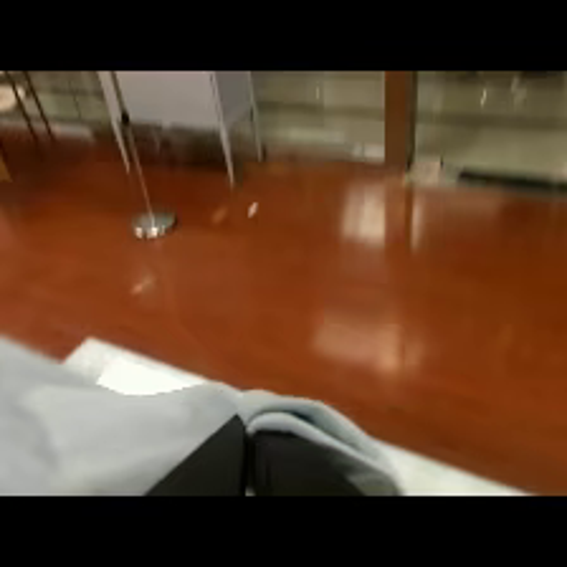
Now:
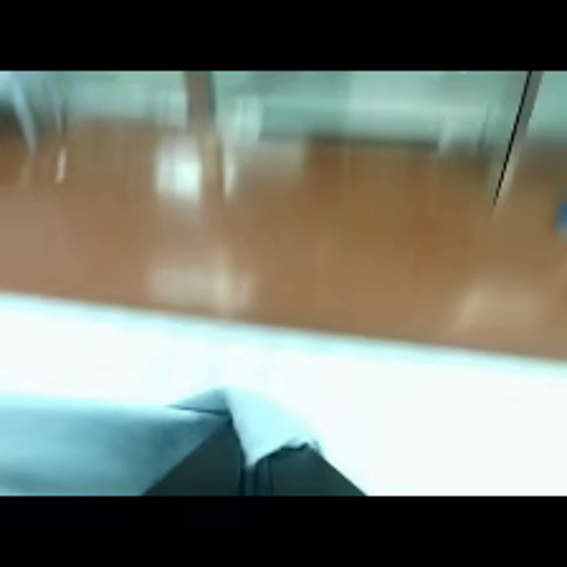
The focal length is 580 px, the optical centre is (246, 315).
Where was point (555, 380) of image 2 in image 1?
out of view
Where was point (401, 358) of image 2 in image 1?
out of view
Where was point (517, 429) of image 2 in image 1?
out of view
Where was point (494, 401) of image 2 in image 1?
out of view
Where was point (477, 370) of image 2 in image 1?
out of view
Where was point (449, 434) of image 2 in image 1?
out of view
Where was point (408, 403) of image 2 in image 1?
out of view
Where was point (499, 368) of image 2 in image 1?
out of view
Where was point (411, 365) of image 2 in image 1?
out of view
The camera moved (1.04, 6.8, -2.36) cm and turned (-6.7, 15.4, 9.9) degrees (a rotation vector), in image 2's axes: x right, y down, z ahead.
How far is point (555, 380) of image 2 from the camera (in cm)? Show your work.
In image 1: out of view, so can't triangulate
Depth ≈ 81.5 cm
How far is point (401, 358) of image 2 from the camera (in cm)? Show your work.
In image 1: out of view, so can't triangulate
Depth ≈ 85.9 cm
